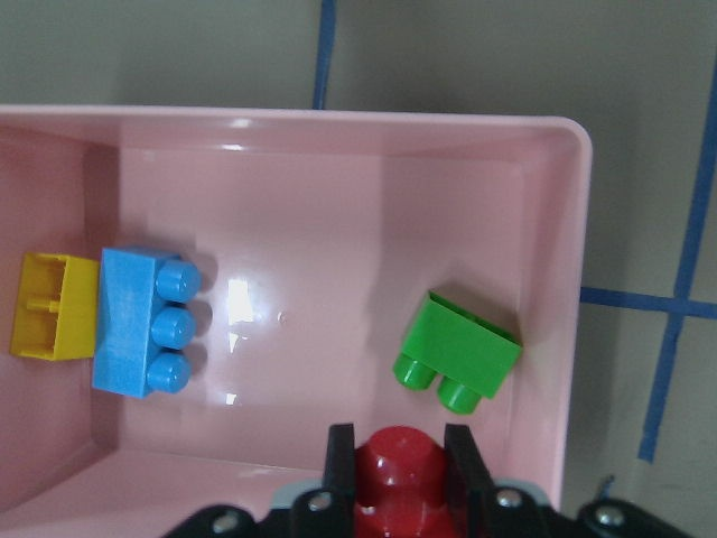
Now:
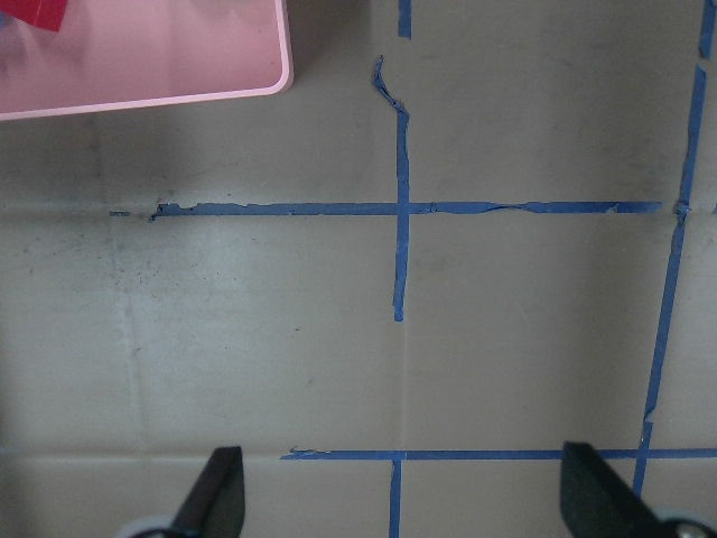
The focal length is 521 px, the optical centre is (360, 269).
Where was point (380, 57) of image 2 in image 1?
[610, 478]
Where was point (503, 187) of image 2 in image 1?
out of view
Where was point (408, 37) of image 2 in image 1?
[649, 461]
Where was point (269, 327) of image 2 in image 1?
out of view
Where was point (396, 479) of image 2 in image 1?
out of view
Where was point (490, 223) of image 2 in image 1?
out of view
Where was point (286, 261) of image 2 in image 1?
out of view
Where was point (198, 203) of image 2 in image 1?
out of view
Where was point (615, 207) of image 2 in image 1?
out of view
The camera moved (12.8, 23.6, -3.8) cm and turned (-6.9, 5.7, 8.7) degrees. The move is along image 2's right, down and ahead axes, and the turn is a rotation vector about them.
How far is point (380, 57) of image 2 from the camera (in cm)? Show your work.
Match in image 1: (610, 478)
Lens distortion: small
Corrected for the turn = (610, 478) rotated by (6.9, -5.7, -8.7) degrees = (563, 368)
Disparity in y = 368 - 57 = 311 px
Pixels from centre = 368 - 269 = 99 px
Depth = (focal length * move down - pixels from centre * move ahead) / disparity = (521 * 23.6 - 99 * (-3.8)) / 311 = (12295.6 - (-376.2)) / 311 = 12671.8 / 311 = 40.7 cm
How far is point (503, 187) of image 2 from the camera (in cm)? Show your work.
Match in image 1: out of view, so can't triangulate
Depth by eye: about 43.8 cm
